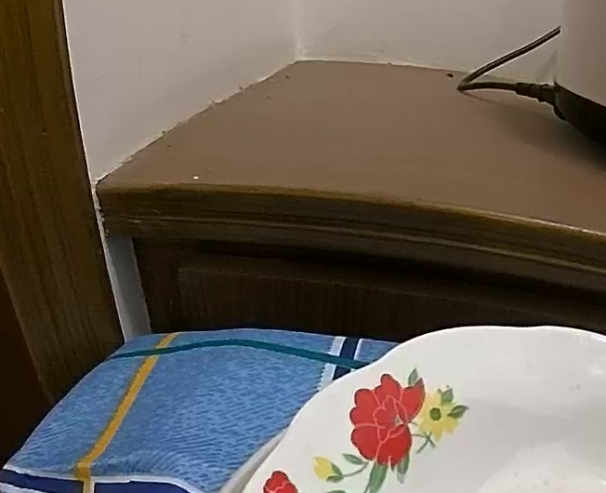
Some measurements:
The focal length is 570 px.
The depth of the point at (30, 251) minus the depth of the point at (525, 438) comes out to 7 centimeters.
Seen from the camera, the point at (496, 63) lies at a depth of 54 centimeters.
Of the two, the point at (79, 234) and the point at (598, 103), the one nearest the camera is the point at (79, 234).
